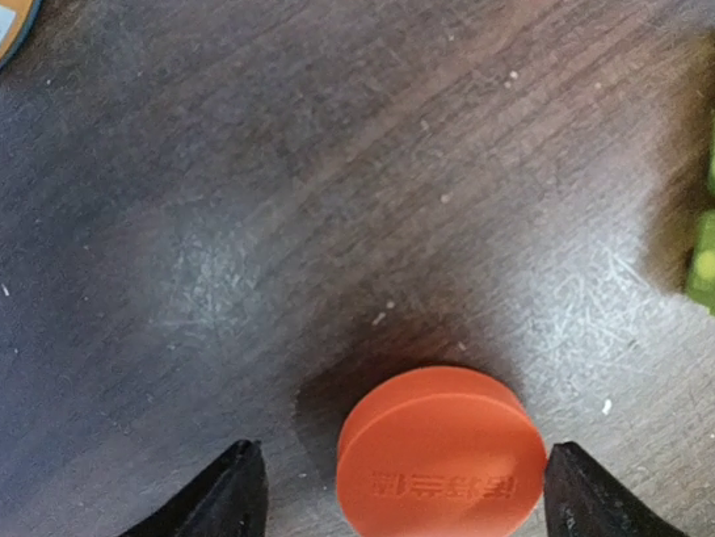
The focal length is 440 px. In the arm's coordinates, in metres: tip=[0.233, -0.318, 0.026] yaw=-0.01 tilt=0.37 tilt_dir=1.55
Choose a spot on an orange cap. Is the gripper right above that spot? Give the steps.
Orange cap: pixel (444, 457)
Where the gripper would land: (406, 469)
Gap right in the picture ≈ 0.008 m
Gap up in the picture ≈ 0.006 m
Picture right, in the arm's axes = (cos(yaw), sin(yaw)) = (cos(-0.01), sin(-0.01)) = (1.000, -0.010)
Picture up, in the arm's axes = (-sin(yaw), cos(yaw)) = (0.010, 1.000)
Move = gap right × picture right + gap up × picture up = 0.008 × (1.000, -0.010) + 0.006 × (0.010, 1.000) = (0.008, 0.006) m
New position = tip + move = (0.233, -0.318) + (0.008, 0.006) = (0.241, -0.312) m
Length of the move = √(0.008² + 0.006²) = 0.010 m
Lined up (within 0.02 m)? 0.010 < 0.02, so yes
